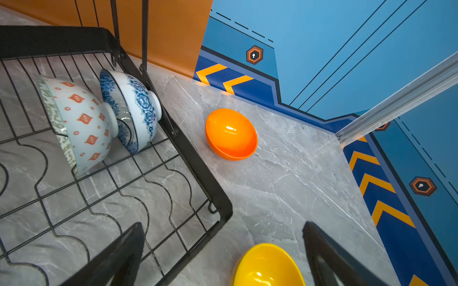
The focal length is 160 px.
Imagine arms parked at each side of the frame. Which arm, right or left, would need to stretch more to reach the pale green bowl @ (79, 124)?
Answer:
Right.
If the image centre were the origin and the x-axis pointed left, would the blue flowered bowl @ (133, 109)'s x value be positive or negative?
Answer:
Positive.
